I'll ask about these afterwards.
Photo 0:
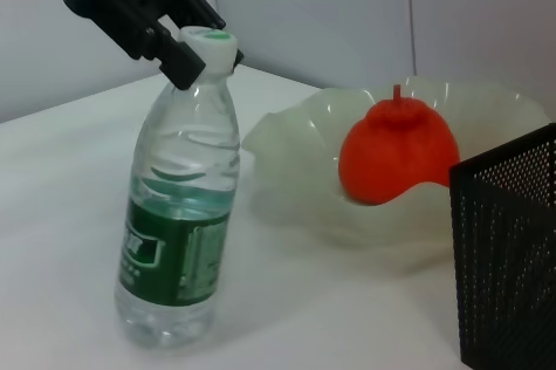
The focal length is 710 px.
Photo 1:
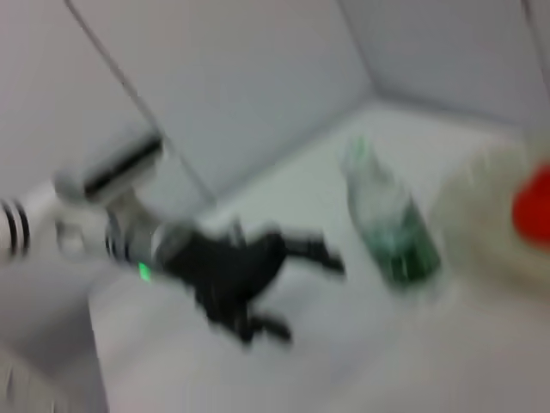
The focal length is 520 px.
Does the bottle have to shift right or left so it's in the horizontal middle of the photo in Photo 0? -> Right
